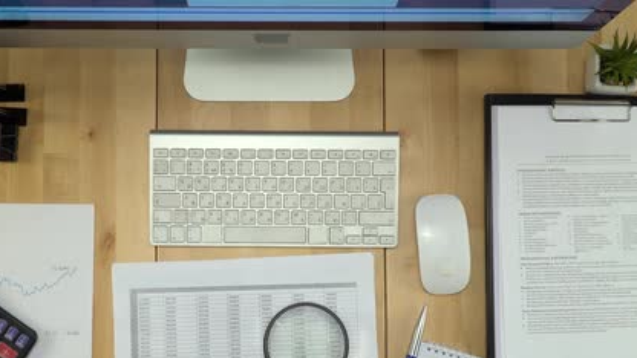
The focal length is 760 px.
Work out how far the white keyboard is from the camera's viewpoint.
33.7 inches

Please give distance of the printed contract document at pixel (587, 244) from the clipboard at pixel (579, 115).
5.7 inches

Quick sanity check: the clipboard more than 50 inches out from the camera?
no

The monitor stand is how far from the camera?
33.8 inches

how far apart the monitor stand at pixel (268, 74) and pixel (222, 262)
8.6 inches

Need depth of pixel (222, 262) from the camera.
34.1 inches

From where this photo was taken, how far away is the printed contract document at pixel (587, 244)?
33.7 inches

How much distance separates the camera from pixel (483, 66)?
34.4 inches

